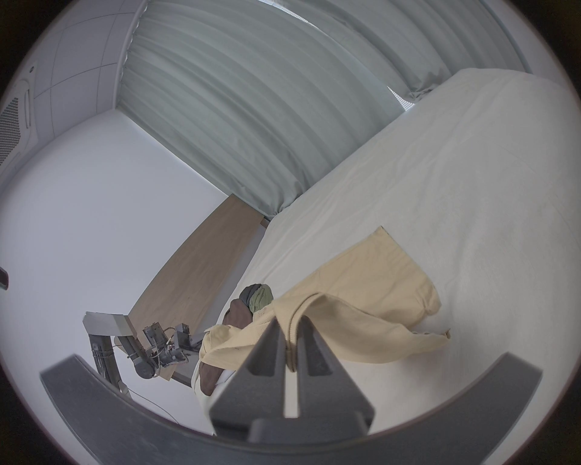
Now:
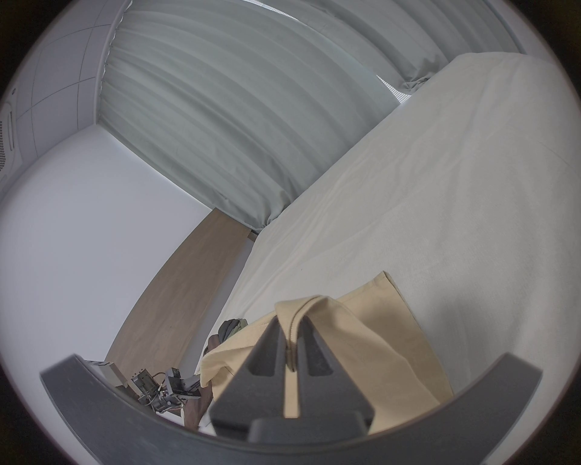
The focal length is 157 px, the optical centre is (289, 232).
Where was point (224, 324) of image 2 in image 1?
[246, 289]
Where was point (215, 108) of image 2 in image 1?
[240, 103]
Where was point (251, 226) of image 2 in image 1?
[264, 213]
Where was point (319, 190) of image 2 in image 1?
[330, 181]
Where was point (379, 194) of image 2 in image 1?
[380, 182]
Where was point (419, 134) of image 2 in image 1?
[414, 139]
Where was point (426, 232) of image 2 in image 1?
[409, 203]
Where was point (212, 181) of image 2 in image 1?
[231, 169]
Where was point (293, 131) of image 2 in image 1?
[310, 129]
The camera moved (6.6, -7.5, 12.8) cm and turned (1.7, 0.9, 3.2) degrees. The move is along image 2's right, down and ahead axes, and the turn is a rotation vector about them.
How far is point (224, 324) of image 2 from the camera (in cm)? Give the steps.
Same point in image 1: (246, 289)
Lens distortion: too large to triangulate
Estimated depth ≈ 54.4 cm
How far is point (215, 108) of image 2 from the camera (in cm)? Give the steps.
Same point in image 1: (240, 103)
Lens distortion: too large to triangulate
Estimated depth ≈ 78.1 cm
